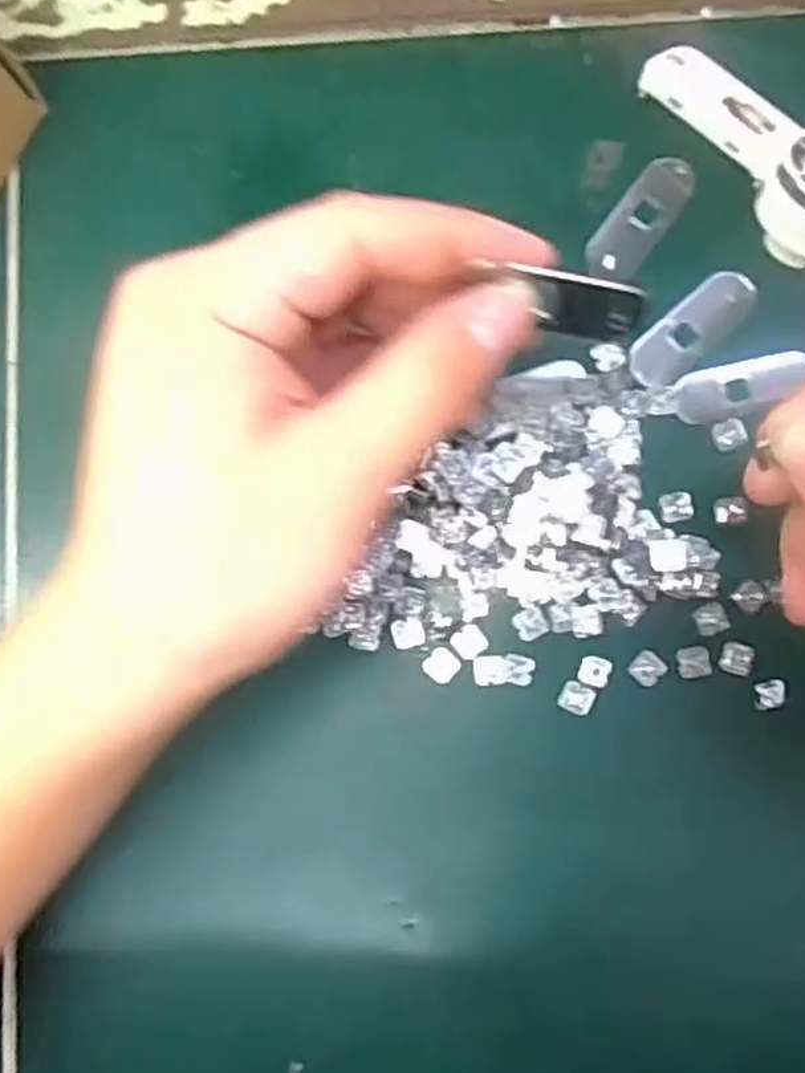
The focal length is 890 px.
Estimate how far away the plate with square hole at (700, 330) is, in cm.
31.0
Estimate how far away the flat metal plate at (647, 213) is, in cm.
31.2
